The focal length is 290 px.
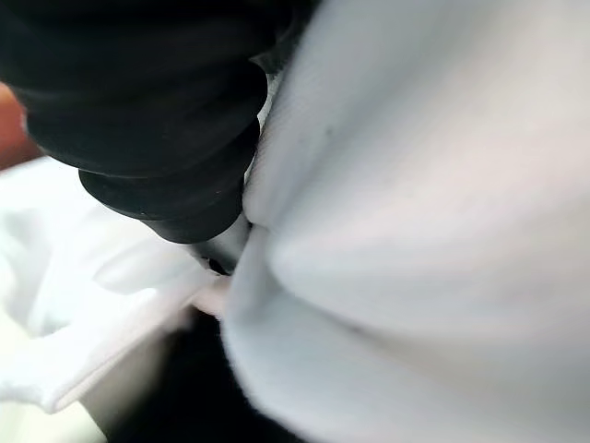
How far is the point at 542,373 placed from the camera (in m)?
0.070

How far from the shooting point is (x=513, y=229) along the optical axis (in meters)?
0.065

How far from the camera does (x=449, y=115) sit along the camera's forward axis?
0.062 meters

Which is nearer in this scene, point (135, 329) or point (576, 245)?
point (576, 245)

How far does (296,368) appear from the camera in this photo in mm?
84

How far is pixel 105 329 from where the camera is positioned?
0.142 metres

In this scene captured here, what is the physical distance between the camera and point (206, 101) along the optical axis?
62 mm

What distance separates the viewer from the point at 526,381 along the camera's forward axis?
0.071m

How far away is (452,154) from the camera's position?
0.063 metres

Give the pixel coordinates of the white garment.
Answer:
(433, 232)

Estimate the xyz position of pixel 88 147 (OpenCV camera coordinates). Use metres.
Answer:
(-0.041, -0.019, 0.062)

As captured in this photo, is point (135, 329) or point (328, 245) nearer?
point (328, 245)

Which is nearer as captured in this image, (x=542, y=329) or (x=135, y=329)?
(x=542, y=329)

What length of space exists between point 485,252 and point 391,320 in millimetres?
28

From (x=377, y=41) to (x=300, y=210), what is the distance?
0.131ft

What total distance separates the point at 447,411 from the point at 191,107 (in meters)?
0.094

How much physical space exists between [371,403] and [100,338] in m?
0.127

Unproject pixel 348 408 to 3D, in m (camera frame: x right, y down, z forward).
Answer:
(0.018, 0.046, 0.078)
